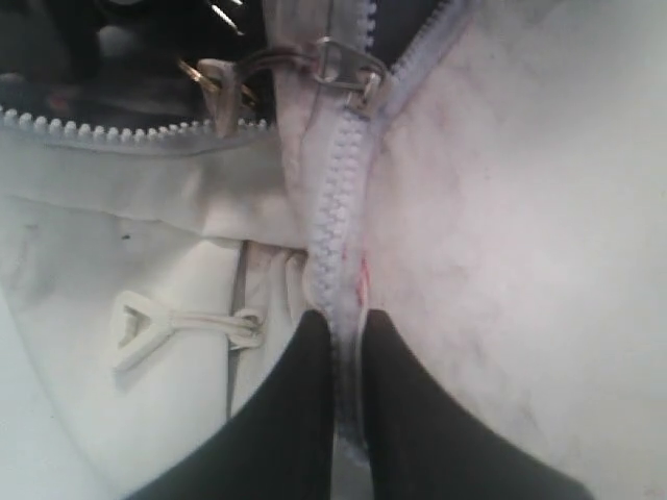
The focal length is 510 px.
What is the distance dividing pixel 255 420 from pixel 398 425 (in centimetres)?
2.1

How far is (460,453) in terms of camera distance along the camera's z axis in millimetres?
65

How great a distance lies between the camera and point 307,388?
0.279 ft

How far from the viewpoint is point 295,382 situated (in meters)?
0.09

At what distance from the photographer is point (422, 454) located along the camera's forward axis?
0.214ft

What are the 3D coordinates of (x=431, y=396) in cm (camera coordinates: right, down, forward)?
(1.6, 2.7, 8.2)

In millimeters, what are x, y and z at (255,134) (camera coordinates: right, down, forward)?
(-22, -27, 150)

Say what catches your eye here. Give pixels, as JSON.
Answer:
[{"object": "small metal slider", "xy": [340, 63]}, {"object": "flat cream plastic toggle", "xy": [134, 328]}]

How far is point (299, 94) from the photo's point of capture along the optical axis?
129 millimetres

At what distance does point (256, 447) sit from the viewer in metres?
0.07

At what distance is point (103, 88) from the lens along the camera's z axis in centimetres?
15.4

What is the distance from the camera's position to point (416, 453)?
2.59 inches
